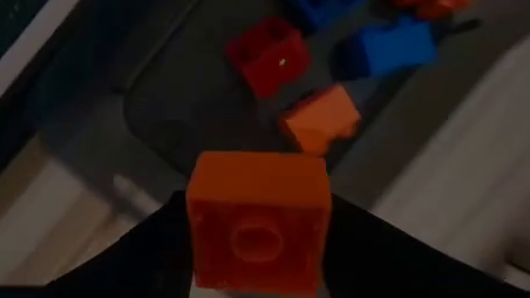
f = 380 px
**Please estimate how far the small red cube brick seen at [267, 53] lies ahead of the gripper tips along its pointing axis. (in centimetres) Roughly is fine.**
8 cm

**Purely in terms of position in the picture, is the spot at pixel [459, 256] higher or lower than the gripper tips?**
Lower

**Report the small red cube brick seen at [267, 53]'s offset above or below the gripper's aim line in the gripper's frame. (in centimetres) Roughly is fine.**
4 cm up

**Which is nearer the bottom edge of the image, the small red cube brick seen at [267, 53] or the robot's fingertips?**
The robot's fingertips

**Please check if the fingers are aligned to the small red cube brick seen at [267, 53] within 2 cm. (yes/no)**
No

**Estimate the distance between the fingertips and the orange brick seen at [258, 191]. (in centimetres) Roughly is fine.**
2 cm

